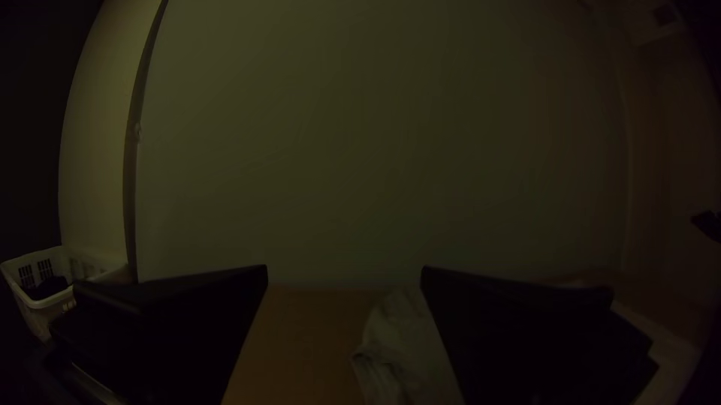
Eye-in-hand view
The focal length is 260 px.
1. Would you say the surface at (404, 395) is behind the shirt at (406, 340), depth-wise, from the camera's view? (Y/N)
N.
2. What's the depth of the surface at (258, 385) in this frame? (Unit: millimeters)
245 mm.
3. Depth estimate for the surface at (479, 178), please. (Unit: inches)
22.8 in.
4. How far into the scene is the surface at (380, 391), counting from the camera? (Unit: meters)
0.249 m.
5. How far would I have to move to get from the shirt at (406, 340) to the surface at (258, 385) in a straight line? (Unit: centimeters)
22.9 cm.
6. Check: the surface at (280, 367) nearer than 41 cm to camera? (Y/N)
Y.
